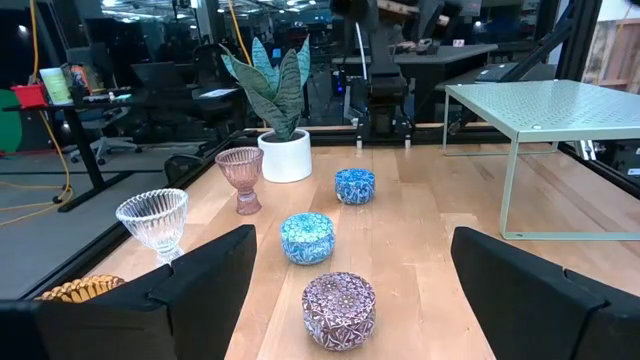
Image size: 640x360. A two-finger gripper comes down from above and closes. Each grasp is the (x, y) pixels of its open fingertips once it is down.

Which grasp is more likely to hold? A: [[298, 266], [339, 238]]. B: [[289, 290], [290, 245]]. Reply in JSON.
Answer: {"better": "A", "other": "finger_hits_object"}

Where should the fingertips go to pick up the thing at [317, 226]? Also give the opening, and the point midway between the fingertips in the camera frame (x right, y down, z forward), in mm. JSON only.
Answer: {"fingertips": [[274, 245], [342, 247]], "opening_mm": 82, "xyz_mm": [-18, 74, 384]}

